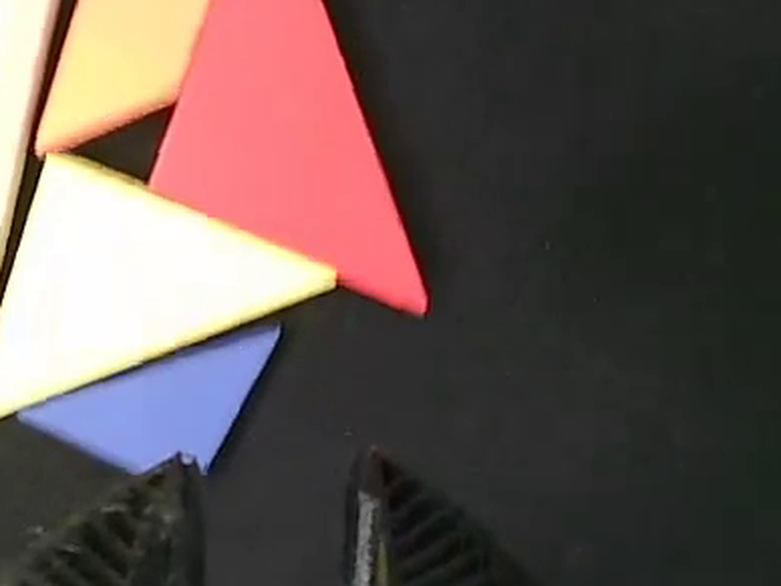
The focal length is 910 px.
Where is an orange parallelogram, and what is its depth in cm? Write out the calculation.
Location: (143, 17)
Edge pixels: (76, 0), (193, 43)
Size in pixels = √((193 - 76)² + (43 - 0)²) = 125 px
True size ≈ 2.6 cm
Depth = focal length · true size / size in pixels = 910 · 2.6 / 125 = 18.9 cm
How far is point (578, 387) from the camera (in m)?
0.23
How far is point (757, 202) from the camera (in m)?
0.21
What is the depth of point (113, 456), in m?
0.23
